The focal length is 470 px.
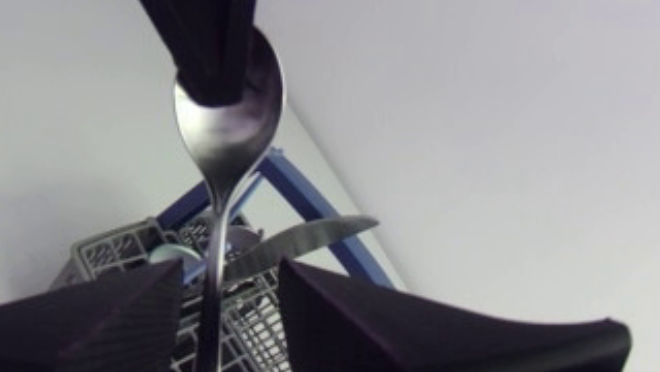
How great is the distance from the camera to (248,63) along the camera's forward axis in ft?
0.355

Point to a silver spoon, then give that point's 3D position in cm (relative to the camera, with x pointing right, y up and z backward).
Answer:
(223,137), at (-2.6, 1.2, -11.4)

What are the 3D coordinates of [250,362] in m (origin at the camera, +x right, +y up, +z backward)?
(-0.043, -0.104, -0.260)

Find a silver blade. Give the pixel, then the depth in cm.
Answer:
[306,236], 22.0 cm

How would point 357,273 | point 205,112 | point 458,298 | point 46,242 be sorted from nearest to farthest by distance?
point 205,112 → point 357,273 → point 46,242 → point 458,298

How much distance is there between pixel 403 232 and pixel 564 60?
37.6 centimetres

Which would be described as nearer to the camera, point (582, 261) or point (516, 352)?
point (516, 352)

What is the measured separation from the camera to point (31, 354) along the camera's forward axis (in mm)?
39

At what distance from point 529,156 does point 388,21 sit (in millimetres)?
323

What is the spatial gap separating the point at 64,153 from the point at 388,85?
535 mm

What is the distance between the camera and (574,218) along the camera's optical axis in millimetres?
637

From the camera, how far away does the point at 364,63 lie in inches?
31.26

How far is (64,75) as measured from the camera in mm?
457

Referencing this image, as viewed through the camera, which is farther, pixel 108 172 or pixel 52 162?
pixel 108 172

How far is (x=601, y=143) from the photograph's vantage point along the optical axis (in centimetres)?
61.2

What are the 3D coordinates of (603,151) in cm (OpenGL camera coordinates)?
(41.0, 4.0, -61.2)

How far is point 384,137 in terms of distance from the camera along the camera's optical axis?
30.87 inches

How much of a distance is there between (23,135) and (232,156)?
36.1 centimetres

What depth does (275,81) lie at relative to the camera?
0.113 metres
